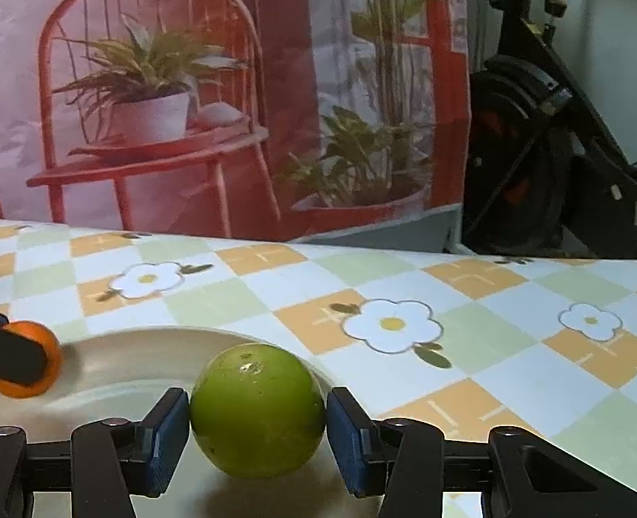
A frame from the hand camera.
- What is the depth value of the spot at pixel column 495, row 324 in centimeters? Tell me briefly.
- I'd say 27.7 cm.
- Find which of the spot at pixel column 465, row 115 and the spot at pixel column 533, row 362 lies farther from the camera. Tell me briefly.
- The more distant is the spot at pixel column 465, row 115.
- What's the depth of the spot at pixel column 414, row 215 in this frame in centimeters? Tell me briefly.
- Depth: 118.7 cm.
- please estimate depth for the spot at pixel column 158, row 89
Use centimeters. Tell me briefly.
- The camera is 83.5 cm from the spot at pixel column 158, row 89.
